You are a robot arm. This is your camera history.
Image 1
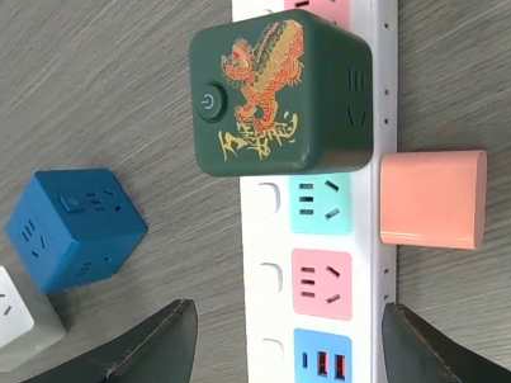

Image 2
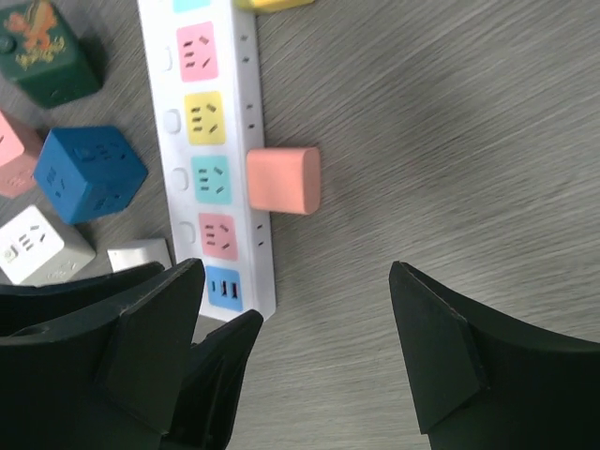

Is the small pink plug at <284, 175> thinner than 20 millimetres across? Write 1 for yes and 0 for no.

0

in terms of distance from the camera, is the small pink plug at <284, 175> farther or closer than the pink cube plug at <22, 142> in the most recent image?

closer

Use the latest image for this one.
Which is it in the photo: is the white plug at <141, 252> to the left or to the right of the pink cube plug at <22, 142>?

right

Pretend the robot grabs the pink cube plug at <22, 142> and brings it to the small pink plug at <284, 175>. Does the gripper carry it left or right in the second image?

right

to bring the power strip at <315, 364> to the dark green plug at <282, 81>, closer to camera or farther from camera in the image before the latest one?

closer

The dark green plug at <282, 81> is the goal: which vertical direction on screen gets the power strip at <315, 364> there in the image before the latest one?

up

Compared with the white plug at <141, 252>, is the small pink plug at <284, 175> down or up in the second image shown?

up

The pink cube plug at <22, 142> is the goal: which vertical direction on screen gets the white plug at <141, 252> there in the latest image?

up

